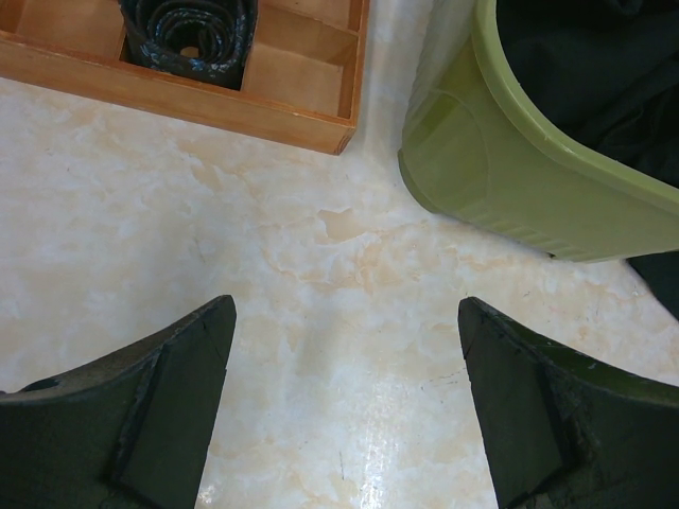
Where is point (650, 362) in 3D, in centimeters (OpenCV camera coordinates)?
(31.1, 10.9, 41.7)

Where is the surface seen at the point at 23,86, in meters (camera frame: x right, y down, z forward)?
(-0.235, -0.124, 0.300)

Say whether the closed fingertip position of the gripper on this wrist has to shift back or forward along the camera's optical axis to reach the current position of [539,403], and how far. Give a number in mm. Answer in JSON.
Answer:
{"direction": "back", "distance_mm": 63}

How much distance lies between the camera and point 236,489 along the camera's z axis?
286 millimetres

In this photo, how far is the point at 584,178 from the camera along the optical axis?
235 millimetres

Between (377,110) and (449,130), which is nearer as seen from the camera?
(449,130)

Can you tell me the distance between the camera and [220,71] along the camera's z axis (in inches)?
10.99

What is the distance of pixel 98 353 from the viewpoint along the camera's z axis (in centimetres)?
27.9

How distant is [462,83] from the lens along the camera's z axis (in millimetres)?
249

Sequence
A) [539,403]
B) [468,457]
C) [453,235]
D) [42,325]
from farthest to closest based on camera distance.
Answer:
[453,235]
[468,457]
[42,325]
[539,403]

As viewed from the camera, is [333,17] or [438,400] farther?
[333,17]

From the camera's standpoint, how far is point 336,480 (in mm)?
306

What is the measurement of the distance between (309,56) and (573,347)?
0.366m

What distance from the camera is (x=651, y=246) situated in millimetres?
303

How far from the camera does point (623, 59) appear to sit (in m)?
0.232

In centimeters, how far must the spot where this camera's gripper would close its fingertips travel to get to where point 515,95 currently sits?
14.4

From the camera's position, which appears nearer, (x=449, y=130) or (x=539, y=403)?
(x=539, y=403)

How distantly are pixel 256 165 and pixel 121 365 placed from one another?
0.890 feet

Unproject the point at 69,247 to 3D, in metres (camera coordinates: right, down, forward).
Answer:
(-0.193, -0.005, 0.287)

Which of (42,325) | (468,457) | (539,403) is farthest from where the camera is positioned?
(468,457)

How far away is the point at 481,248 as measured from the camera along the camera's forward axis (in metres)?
0.386

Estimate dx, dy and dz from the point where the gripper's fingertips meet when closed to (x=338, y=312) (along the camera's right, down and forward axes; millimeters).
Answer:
(-6, 27, 184)

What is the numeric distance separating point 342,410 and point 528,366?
24.9 cm

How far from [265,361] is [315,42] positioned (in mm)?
267

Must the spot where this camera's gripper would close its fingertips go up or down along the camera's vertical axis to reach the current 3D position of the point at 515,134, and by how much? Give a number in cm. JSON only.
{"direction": "up", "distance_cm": 8.6}

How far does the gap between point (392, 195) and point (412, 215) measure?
0.026 meters

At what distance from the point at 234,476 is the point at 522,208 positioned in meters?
0.279
